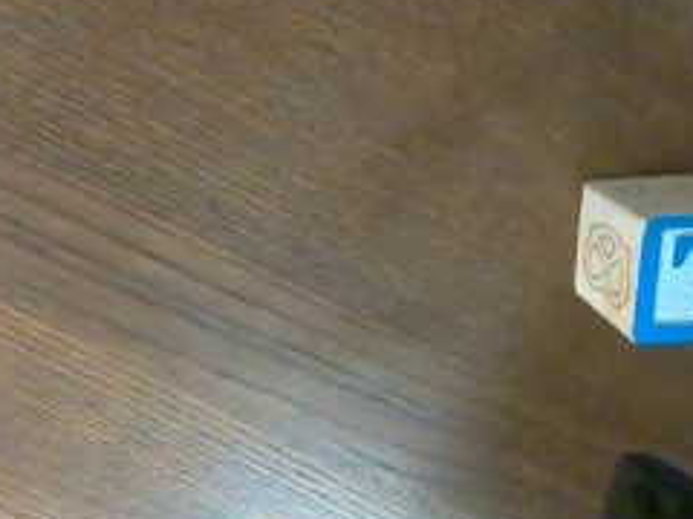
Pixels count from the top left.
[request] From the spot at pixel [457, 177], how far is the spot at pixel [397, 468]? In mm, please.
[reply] about 82 millimetres
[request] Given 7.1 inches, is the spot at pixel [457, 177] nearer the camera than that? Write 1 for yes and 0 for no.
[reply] 0
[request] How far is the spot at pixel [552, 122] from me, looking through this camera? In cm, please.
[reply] about 24.1 centimetres
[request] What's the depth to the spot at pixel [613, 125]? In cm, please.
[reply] about 24.4 centimetres
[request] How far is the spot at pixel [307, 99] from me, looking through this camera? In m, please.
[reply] about 0.227 metres
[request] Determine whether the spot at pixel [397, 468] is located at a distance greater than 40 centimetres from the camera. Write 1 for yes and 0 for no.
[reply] 0
